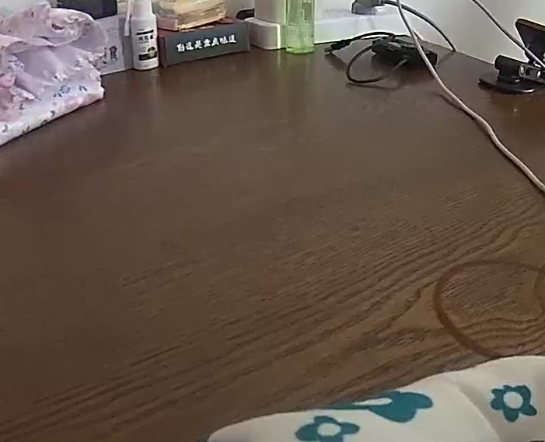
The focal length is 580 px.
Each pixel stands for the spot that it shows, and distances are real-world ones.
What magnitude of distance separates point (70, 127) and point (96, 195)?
0.481ft

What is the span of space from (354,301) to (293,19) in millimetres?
472

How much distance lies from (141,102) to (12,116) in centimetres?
12.0

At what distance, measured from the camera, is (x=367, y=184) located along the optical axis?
0.358 metres

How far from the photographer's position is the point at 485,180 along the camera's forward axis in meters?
0.364

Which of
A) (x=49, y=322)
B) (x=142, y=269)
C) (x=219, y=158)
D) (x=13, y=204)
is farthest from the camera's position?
(x=219, y=158)

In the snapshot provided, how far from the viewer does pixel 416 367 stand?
220mm

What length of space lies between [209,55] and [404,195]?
1.244ft

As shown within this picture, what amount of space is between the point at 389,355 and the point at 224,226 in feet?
0.423

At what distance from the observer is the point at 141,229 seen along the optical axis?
0.321m

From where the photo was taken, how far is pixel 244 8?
0.747 metres

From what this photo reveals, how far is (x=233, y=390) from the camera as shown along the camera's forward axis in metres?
0.214

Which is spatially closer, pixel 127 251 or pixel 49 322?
pixel 49 322

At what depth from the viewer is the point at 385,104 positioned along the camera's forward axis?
491mm

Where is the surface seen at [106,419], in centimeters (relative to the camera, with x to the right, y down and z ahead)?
(-6.5, 7.2, 20.4)

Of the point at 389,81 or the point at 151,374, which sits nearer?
the point at 151,374

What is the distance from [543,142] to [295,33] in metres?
0.329

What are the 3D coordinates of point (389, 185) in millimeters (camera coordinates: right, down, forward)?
(72, -23, 357)

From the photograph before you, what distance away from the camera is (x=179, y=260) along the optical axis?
11.52 inches

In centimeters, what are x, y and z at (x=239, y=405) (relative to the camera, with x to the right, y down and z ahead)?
(-1.3, 6.8, 20.8)

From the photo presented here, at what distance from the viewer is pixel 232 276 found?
0.913 ft

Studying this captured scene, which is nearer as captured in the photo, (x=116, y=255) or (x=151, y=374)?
(x=151, y=374)

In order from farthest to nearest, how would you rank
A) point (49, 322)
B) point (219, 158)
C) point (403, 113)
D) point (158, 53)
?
point (158, 53), point (403, 113), point (219, 158), point (49, 322)
